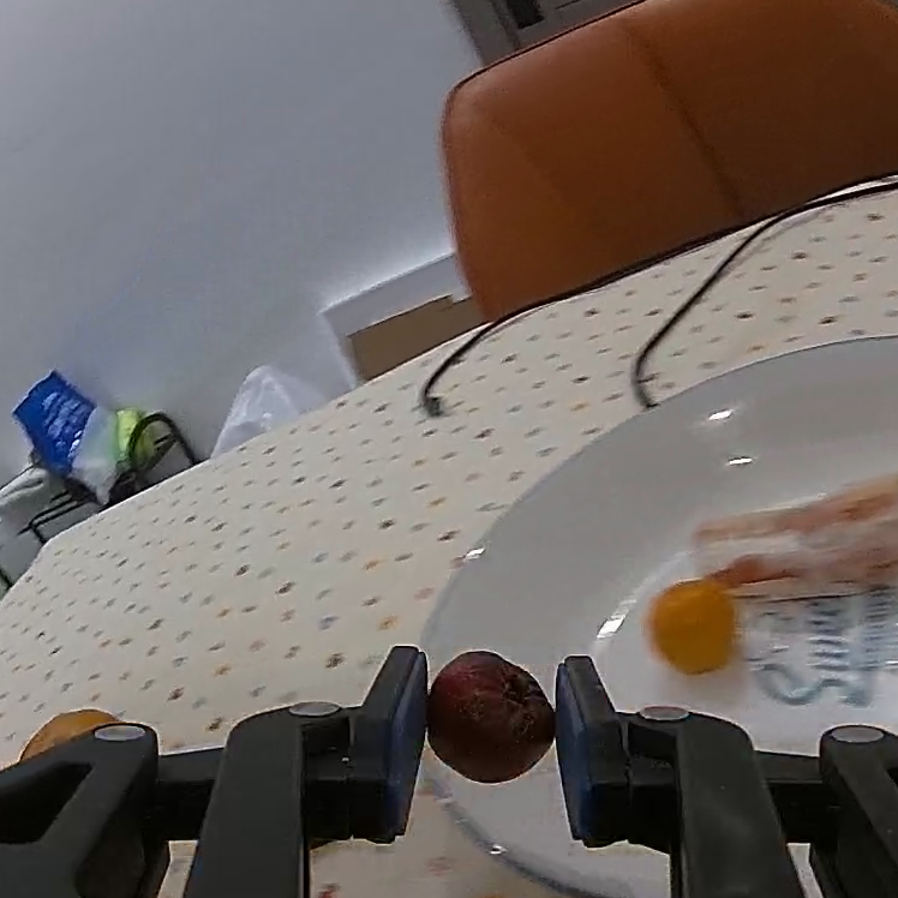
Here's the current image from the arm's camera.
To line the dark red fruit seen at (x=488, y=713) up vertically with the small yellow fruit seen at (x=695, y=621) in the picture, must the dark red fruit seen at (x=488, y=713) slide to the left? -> no
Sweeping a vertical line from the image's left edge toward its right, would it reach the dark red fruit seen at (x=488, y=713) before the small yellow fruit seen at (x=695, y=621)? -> yes
